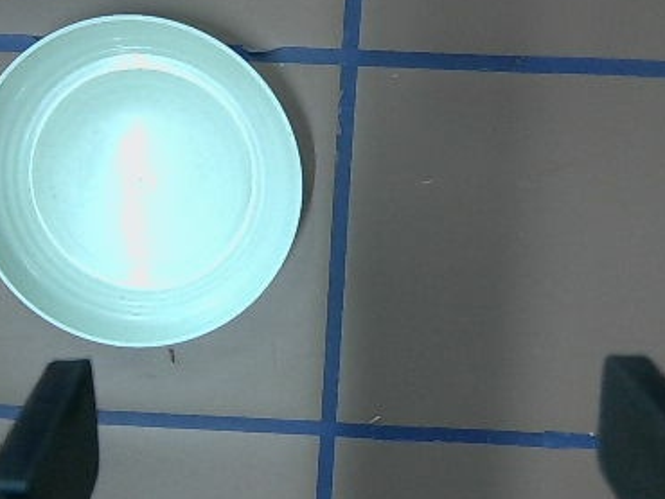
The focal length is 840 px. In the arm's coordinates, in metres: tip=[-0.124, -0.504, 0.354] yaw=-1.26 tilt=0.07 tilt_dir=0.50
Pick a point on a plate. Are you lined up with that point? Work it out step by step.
Plate: at (137, 175)
Spot straight below the gripper: (327, 155)
Error right in the image ≈ -0.115 m
Error up in the image ≈ -0.009 m
Image right, in the arm's axes = (cos(yaw), sin(yaw)) = (cos(-1.26), sin(-1.26)) = (0.306, -0.952)
Image up, in the arm's axes = (-sin(yaw), cos(yaw)) = (0.952, 0.306)
Move = error right × image right + error up × image up = -0.115 × (0.306, -0.952) + (-0.009) × (0.952, 0.306) = (-0.044, 0.107) m
Target = tip + move = (-0.124, -0.504) + (-0.044, 0.107) = (-0.168, -0.397) m
Length of the move = √((-0.044)² + 0.107²) = 0.116 m
Lined up (within 0.02 m)? 0.116 ≥ 0.02, so no
